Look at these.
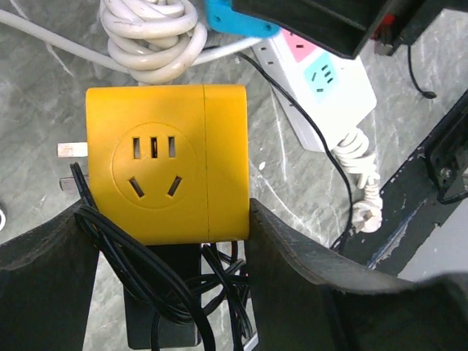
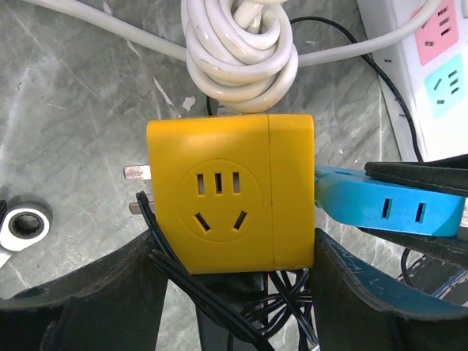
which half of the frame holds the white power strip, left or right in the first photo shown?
right

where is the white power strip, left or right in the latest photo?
right

